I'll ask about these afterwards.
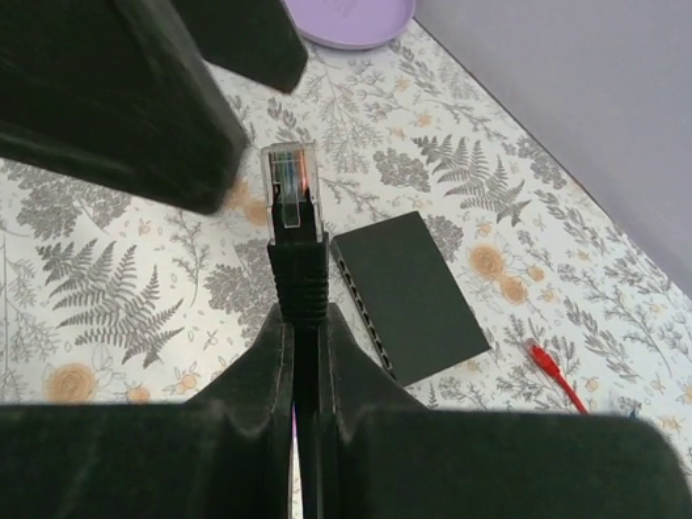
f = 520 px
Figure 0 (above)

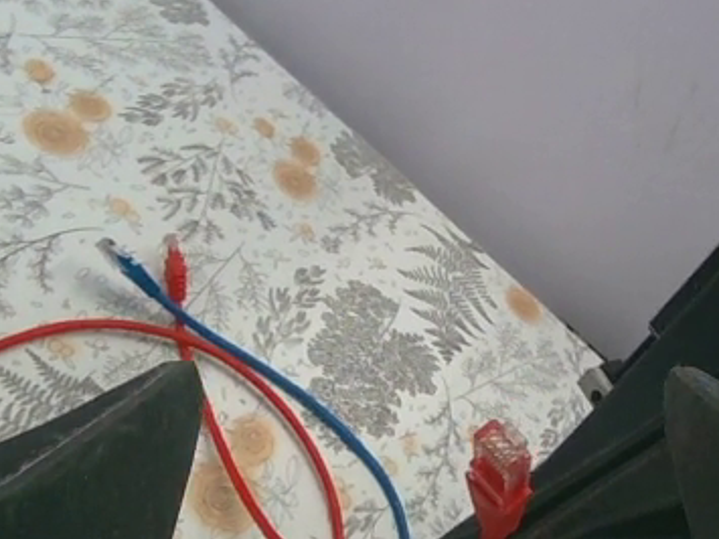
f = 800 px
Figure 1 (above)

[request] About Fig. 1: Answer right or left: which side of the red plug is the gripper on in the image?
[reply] left
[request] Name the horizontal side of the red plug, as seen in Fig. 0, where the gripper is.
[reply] left
